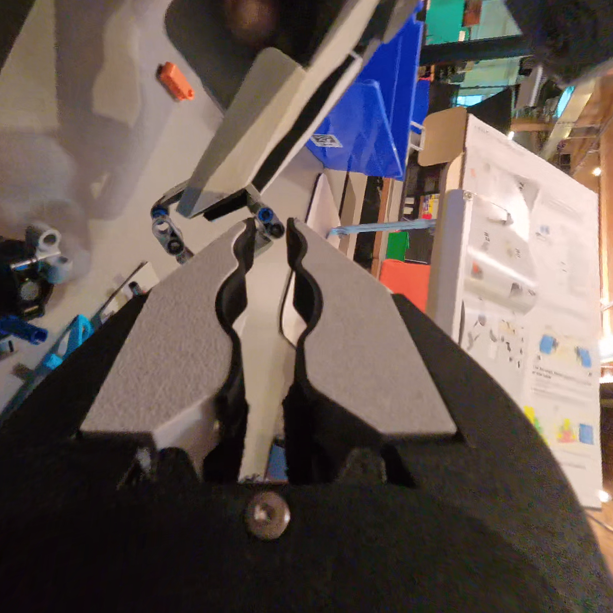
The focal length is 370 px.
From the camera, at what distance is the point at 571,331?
0.539 meters

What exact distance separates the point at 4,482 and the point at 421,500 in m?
0.061

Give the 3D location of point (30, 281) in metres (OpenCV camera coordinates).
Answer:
(-0.089, -0.009, 0.111)

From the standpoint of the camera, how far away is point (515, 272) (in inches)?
18.75

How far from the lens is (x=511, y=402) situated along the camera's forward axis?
7.6cm

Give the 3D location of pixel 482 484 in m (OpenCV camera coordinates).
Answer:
(0.026, 0.026, 0.064)

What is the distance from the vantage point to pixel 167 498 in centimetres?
5.3

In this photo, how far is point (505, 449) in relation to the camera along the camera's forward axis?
0.225 ft

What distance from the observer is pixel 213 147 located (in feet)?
0.387

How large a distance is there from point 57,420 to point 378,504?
54 mm

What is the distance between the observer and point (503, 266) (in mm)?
465

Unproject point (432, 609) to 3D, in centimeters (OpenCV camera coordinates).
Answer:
(1.3, 3.3, 4.9)

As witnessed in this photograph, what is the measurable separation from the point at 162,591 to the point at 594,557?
0.056 metres

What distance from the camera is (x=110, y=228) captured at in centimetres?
17.2

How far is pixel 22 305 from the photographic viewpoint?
0.366 ft
